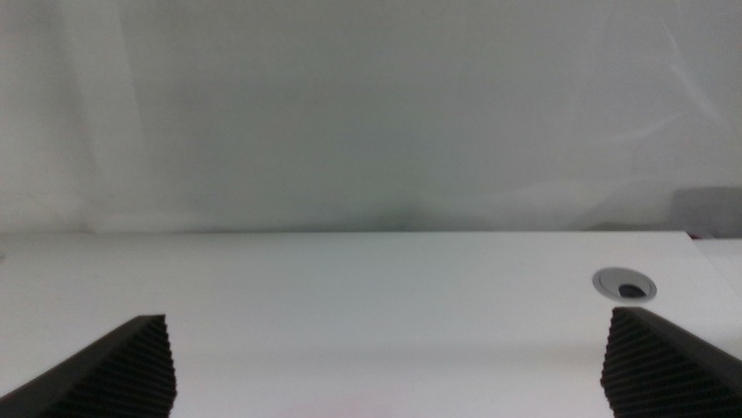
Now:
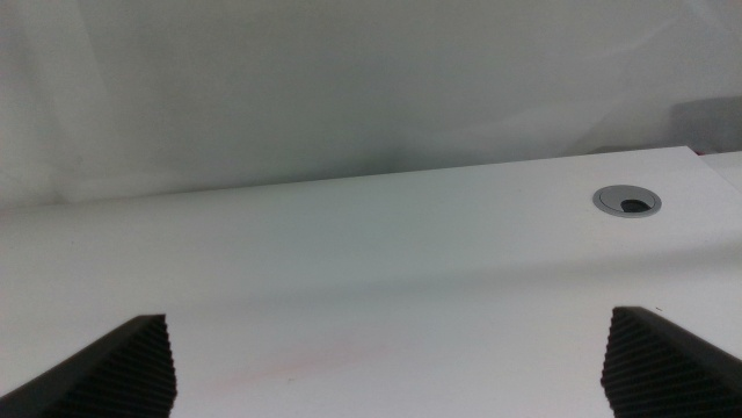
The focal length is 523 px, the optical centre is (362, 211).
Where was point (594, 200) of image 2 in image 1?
[593, 281]
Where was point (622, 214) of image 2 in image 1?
[618, 298]
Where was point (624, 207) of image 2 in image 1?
[621, 291]
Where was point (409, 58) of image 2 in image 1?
[429, 129]
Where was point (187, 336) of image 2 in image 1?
[203, 386]
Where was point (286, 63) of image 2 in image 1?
[314, 124]
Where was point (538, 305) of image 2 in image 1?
[534, 387]
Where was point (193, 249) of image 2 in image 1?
[211, 294]
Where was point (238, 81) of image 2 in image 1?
[267, 137]
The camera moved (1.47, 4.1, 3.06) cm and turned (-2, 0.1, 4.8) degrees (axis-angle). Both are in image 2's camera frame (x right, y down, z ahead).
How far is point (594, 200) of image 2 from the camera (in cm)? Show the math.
Match in image 1: (593, 281)
Lens distortion: small
Corrected for the turn = (593, 281) rotated by (2, -0.1, -4.8) degrees = (595, 243)
Shift in y = 243 - 200 = 43 px
Pixels from centre = 243 - 211 = 32 px
Depth = (focal length · move down - pixels from centre · move ahead) / shift = (523 · 4.1 - 32 · 3.06) / 43 = (2144.3 - 97.92) / 43 = 2046.38 / 43 = 47.6 cm
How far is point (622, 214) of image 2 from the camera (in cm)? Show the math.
Match in image 1: (618, 298)
Lens distortion: small
Corrected for the turn = (618, 298) rotated by (2, -0.1, -4.8) degrees = (621, 258)
Shift in y = 258 - 214 = 44 px
Pixels from centre = 258 - 211 = 47 px
Depth = (focal length · move down - pixels from centre · move ahead) / shift = (523 · 4.1 - 47 · 3.06) / 44 = (2144.3 - 143.82) / 44 = 2000.48 / 44 = 45.5 cm
